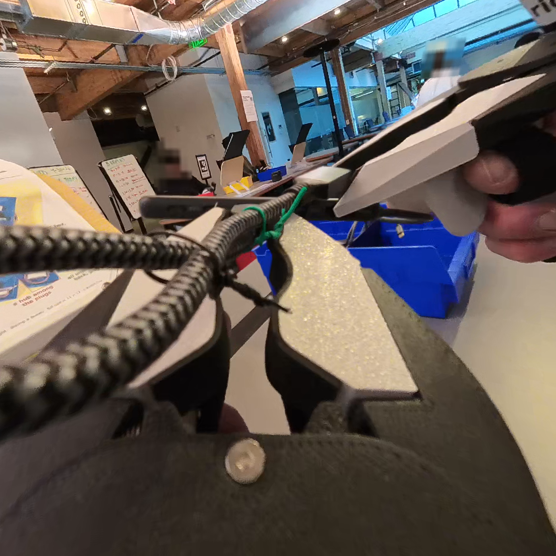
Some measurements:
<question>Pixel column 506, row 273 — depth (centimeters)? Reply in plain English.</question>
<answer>Relative to the camera, pixel column 506, row 273 sits at a depth of 48.7 cm.</answer>
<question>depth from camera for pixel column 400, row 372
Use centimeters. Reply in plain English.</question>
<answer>Measured from the camera, pixel column 400, row 372 is 7.1 cm away.</answer>
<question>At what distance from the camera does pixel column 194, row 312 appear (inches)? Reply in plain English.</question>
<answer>Pixel column 194, row 312 lies at roughly 2.7 in from the camera.</answer>
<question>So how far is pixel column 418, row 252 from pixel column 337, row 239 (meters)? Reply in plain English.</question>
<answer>The 3D distance between pixel column 418, row 252 and pixel column 337, row 239 comes to 0.293 m.</answer>
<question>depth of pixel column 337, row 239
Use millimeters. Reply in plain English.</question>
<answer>The z-distance from the camera to pixel column 337, row 239 is 672 mm.</answer>
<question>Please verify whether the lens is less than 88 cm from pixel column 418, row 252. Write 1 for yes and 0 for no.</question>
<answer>1</answer>
